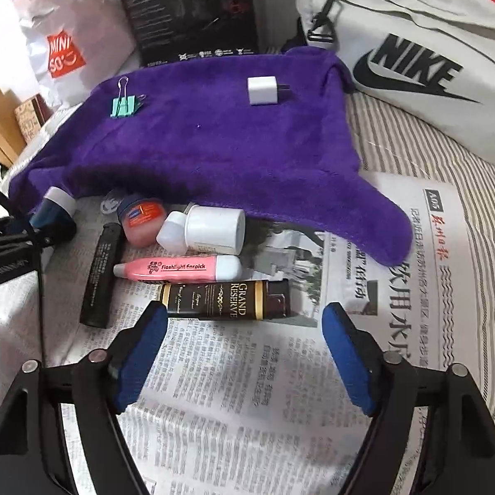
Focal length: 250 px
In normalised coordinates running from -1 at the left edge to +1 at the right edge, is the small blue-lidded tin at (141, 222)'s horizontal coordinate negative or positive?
negative
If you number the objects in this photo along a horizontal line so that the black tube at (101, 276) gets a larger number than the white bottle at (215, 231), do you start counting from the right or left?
right
